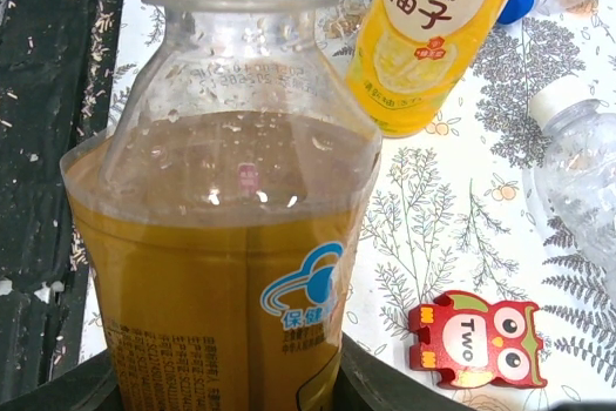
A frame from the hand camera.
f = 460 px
In top-left-origin pixel coordinates, would checking whether the y of the cap seen at (564, 92) exceeds the y of the bottle seen at (426, 27) return true?
yes
Which way do you tap the cap seen at (564, 92), left or right in this view, to open the gap between it and the bottle seen at (426, 27)?
right
Which side edge of the image does the bottle seen at (426, 27) fail to be nearer to than the cap seen at (564, 92), right or left?
right
